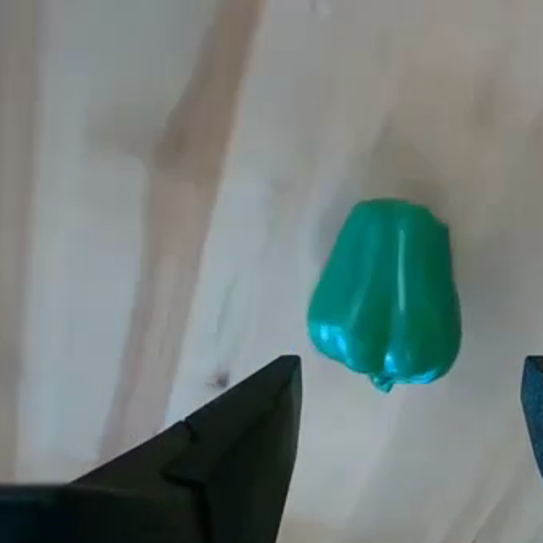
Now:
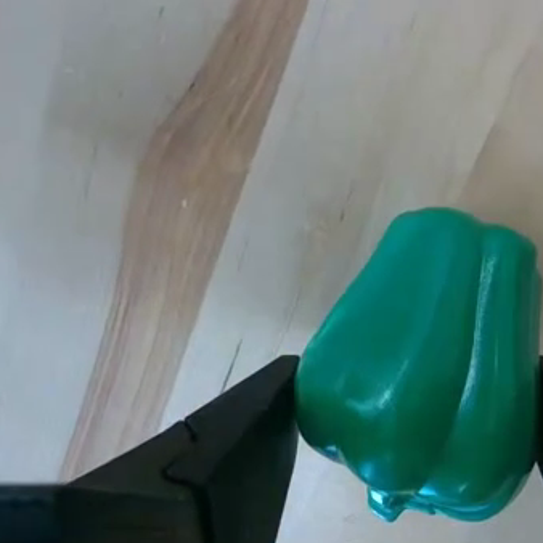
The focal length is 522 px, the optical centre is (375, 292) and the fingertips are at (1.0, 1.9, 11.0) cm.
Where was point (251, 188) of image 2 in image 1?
[227, 175]
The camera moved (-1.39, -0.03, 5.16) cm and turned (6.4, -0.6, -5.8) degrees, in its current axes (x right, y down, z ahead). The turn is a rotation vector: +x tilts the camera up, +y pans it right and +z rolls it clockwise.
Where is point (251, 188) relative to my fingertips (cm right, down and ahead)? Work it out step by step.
Match in image 1: (227, 175)
Lens distortion: small
Without the rotation = (227, 175) rotated by (-6.4, 0.6, 5.8) degrees = (245, 221)
Disparity in y = 221 - 188 = 33 px
Pixels from centre = 221 - 292 = -71 px
Depth = (focal length * move down - pixels from centre * move ahead) / disparity = (522 * (-0.03) - (-71) * 5.16) / 33 = (-15.66 - (-366.36)) / 33 = 350.7 / 33 = 10.6 cm
Right of the camera = (x - centre x) * depth / focal length = (251 - 375) * 10.6 / 522 = -2.5 cm
Down from the camera = (y - centre y) * depth / focal length = (188 - 292) * 10.6 / 522 = -2.1 cm
From the fingertips = (right, down, depth) - fingertips = (-2.5, -2.1, 10.6) - (1.0, 1.9, 11.0) = (-3.5, -4.0, -0.4) cm
Would the fingertips close on that exact spot? no
